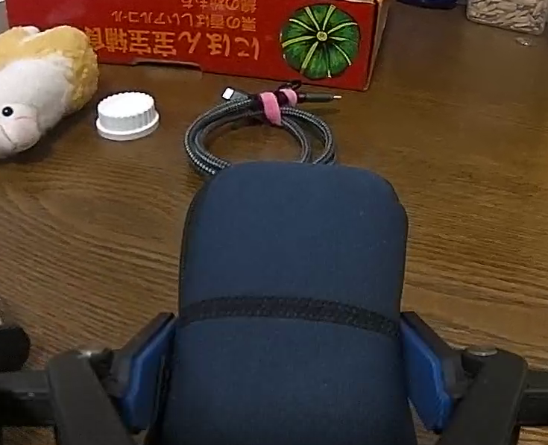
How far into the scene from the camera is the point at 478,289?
0.238 metres

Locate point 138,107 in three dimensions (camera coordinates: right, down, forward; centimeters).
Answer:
(-8.6, -7.2, 33.9)

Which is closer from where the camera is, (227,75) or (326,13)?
(326,13)

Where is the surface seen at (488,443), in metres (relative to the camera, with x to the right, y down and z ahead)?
(0.028, 0.030, 0.066)

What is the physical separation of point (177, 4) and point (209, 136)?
0.127m

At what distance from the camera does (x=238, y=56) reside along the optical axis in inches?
16.18

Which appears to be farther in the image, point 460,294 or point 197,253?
point 460,294

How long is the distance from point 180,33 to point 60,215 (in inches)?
7.92

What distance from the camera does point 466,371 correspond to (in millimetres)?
96

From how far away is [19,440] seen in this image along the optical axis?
16.1 centimetres

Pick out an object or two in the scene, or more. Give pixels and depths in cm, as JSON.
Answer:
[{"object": "navy fabric zip case", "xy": [289, 252], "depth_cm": 13.6}]

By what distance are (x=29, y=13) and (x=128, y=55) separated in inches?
4.14

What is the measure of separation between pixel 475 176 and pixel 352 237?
204 millimetres

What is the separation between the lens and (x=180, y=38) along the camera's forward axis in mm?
412

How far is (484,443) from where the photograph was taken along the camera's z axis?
66mm

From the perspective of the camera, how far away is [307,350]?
0.386ft

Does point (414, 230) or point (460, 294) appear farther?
point (414, 230)

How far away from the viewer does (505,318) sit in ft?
0.732
